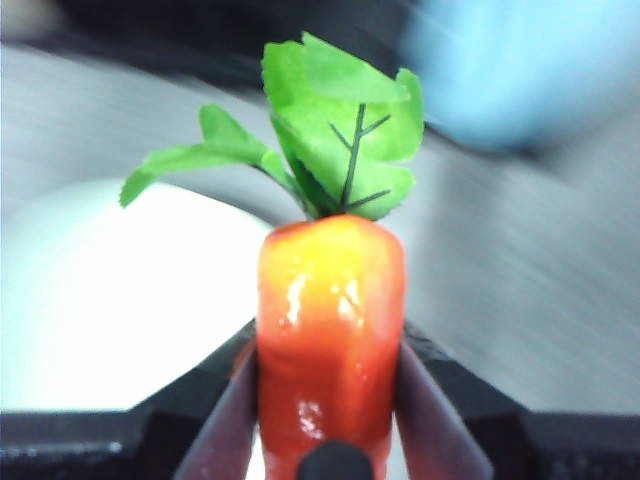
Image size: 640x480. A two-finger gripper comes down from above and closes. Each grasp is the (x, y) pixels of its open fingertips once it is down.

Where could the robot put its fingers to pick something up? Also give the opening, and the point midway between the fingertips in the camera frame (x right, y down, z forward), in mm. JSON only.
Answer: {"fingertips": [[192, 224], [217, 181]], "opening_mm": 30, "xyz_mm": [-73, -22, 269]}

